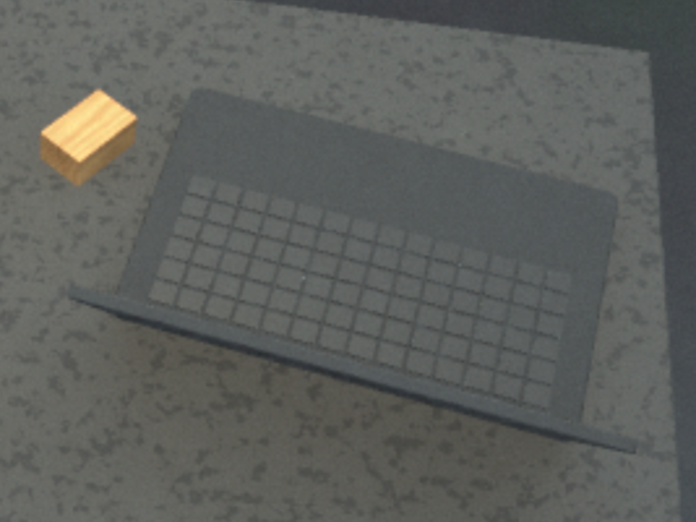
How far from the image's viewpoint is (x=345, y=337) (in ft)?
3.553

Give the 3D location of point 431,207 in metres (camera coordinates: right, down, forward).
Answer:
(0.056, -0.036, 1.164)

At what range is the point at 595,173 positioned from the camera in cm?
122.3

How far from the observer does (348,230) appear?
113.9 cm

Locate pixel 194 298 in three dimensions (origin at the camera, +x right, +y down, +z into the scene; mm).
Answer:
(-100, 24, 1082)

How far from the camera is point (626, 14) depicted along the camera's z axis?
2.436 meters

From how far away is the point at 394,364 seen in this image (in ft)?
3.534

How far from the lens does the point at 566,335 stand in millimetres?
1116

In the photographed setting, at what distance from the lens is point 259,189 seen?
3.769ft

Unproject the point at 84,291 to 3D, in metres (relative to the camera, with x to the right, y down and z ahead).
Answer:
(-0.140, 0.015, 0.883)

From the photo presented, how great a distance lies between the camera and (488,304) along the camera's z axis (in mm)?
1119

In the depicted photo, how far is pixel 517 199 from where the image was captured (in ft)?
3.873
